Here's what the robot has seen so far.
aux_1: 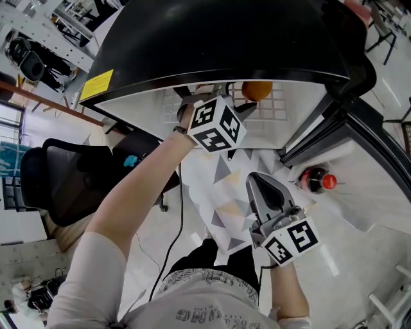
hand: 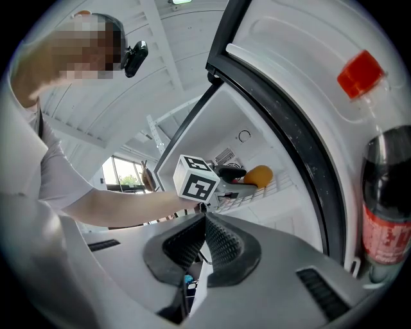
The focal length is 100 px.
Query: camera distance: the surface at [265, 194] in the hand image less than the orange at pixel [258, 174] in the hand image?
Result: Yes
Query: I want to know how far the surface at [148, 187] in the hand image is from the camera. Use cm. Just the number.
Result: 95.7
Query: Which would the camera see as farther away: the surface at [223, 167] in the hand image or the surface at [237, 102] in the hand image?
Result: surface at [223, 167] in the hand image
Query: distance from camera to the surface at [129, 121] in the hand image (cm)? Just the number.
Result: 145.9
